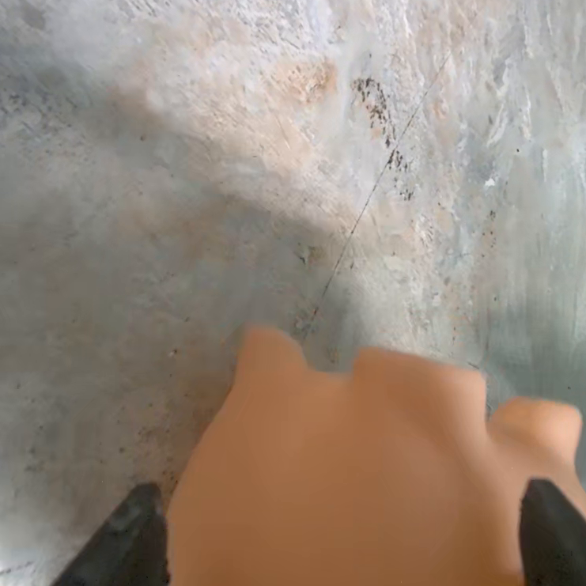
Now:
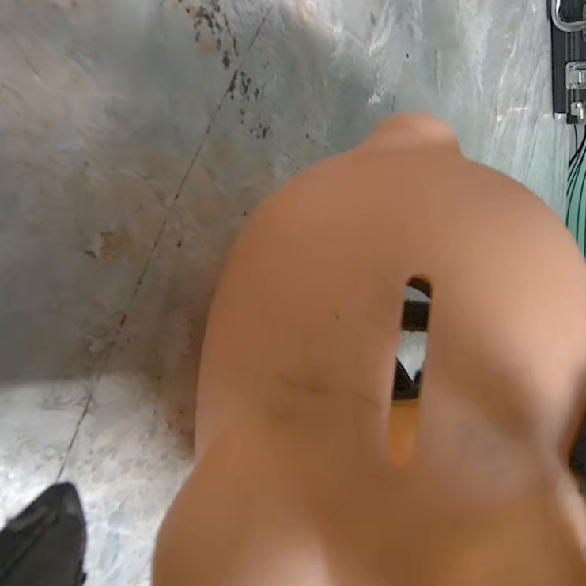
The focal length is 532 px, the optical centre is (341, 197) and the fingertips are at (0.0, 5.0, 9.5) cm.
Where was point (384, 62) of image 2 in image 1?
[498, 153]
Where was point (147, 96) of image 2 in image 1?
[341, 161]
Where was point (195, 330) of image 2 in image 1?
[358, 333]
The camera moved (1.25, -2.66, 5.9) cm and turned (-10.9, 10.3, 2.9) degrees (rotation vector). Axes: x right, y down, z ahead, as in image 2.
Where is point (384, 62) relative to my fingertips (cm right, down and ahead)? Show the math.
In image 1: (498, 153)
Lens distortion: small, but non-square pixels can throw off triangulation
Estimated depth ≈ 25.2 cm
Right of the camera ≈ 2.1 cm
Down from the camera ≈ -6.0 cm
Offset = (right, down, depth) − fingertips = (2.1, -6.0, 25.2) − (0.0, 5.0, 9.5) = (2.1, -11.0, 15.7) cm
Between the fingers? no
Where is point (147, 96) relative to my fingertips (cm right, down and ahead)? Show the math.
In image 1: (341, 161)
Lens distortion: small
Without the rotation = (341, 161) rotated by (10.9, -10.3, -2.9) degrees = (238, 58)
Shift in x = 238 − 147 = 91 px
Pixels from centre = 238 − 341 = -103 px
Depth = (focal length × move right − pixels from centre × move ahead) ÷ shift = (532 × 1.25 − (-103) × 5.9) ÷ 91 = (665 − (-607.7)) ÷ 91 = 1272.7 ÷ 91 = 14.0 cm
Right of the camera ≈ -5.1 cm
Down from the camera ≈ -2.5 cm
Offset = (right, down, depth) − fingertips = (-5.1, -2.5, 14.0) − (0.0, 5.0, 9.5) = (-5.1, -7.5, 4.5) cm
Between the fingers? no
